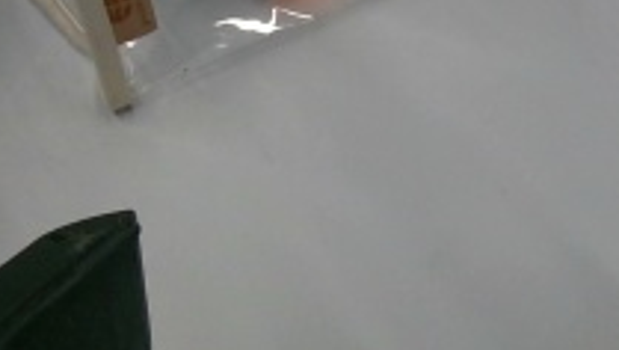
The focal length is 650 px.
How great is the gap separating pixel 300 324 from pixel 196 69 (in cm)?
13.4

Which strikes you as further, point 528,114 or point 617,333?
point 528,114

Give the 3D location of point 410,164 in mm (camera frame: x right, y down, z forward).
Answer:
(39, -4, 243)

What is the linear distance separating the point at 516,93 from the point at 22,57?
8.68 inches

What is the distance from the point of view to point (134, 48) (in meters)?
0.30

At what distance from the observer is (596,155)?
0.23 metres

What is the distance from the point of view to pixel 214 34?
305 millimetres

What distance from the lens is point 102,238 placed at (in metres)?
0.08

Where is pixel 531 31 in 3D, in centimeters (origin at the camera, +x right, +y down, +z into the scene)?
(10.1, -6.5, 28.3)

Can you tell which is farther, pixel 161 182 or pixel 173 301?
pixel 161 182

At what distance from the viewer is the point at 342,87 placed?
27.4 cm

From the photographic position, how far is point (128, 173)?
25.7cm

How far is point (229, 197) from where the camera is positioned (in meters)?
0.24

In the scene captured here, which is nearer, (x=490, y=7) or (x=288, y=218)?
(x=288, y=218)

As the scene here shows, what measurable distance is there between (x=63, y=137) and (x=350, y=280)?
13.6 cm

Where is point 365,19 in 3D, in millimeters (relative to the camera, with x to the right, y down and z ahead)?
(27, -72, 301)

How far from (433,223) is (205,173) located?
0.09m

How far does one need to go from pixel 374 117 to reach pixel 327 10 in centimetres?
7.4

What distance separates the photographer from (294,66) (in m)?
0.29

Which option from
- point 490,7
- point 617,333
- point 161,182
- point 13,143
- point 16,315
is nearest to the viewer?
point 16,315

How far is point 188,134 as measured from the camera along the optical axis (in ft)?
0.87

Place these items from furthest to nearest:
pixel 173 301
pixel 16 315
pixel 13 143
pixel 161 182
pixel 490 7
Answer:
pixel 490 7 → pixel 13 143 → pixel 161 182 → pixel 173 301 → pixel 16 315

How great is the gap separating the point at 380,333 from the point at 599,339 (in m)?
0.07
